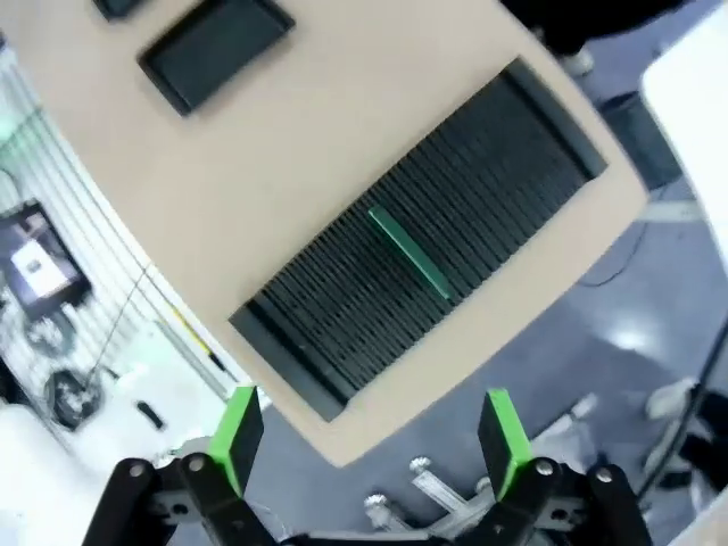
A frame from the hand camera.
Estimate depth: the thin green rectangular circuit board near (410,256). It's 18.1 inches away.
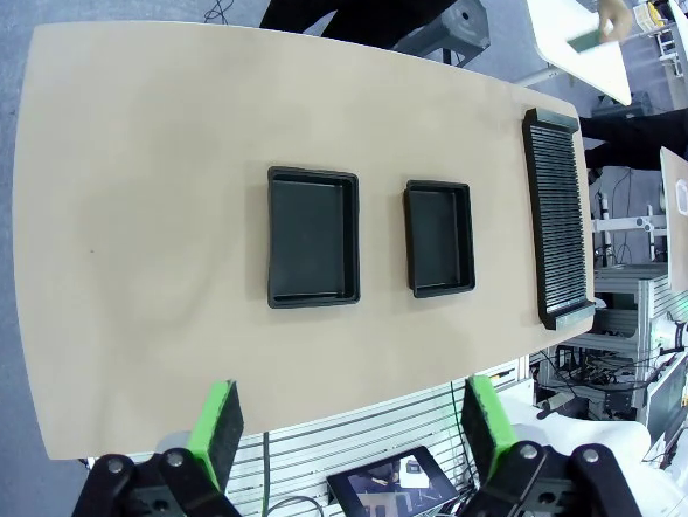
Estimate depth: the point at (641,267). It's 74.5 inches away.
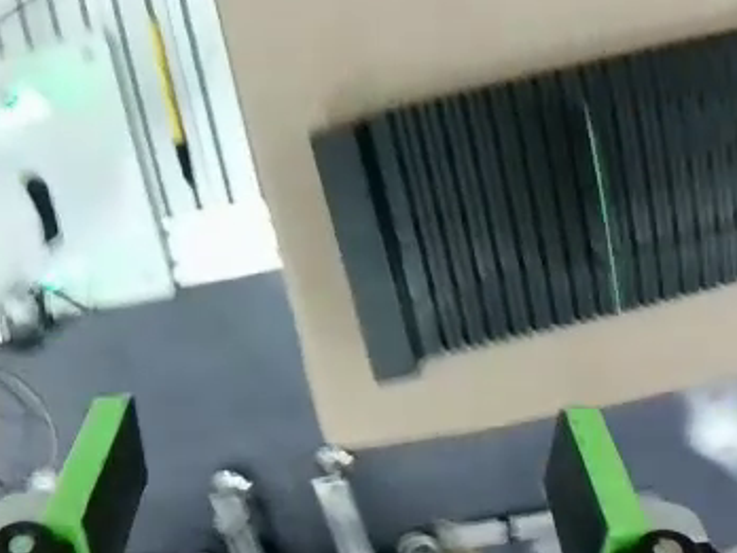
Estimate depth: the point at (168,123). It's 24.9 inches away.
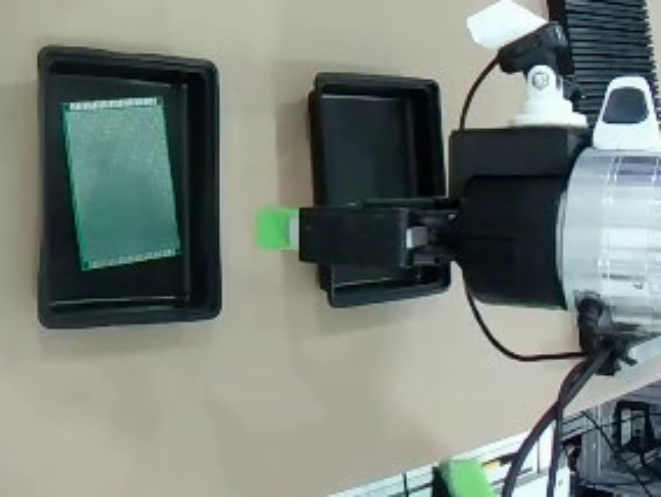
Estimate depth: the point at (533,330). It's 34.2 inches away.
